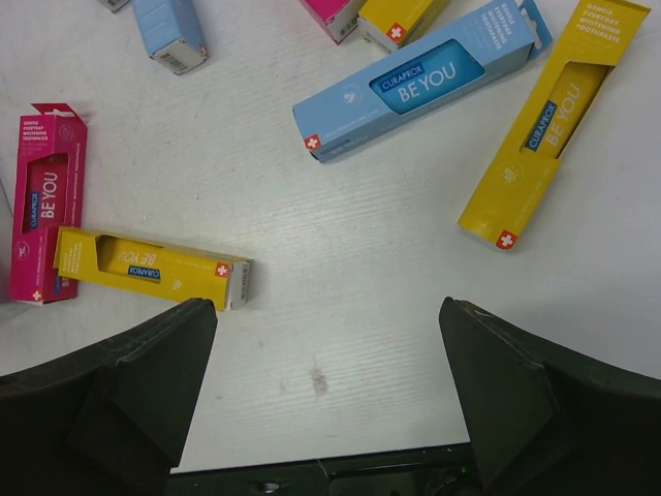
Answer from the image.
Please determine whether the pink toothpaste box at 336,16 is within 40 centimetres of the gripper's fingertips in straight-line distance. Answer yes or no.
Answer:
yes
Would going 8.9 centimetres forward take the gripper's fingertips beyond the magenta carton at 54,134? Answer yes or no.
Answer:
no
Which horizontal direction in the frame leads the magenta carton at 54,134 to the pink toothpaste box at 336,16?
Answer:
right
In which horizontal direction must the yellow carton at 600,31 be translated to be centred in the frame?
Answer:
left
